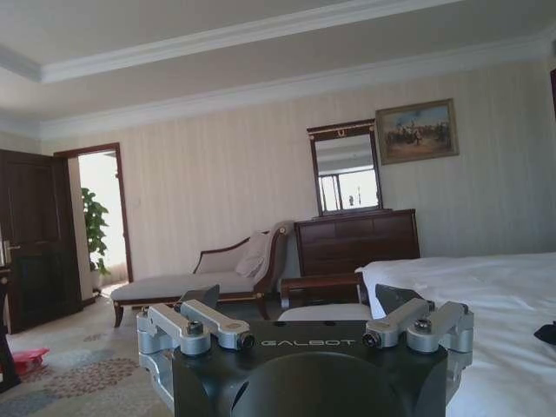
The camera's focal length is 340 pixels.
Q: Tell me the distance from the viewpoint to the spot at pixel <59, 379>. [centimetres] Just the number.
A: 228.5
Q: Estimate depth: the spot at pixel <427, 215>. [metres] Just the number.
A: 3.633
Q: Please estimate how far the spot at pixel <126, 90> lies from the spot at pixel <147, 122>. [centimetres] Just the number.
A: 53.4
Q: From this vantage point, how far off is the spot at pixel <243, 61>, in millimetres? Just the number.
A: 3266
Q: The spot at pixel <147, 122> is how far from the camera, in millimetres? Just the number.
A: 4099
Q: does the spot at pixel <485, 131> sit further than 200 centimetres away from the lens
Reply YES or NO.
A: YES
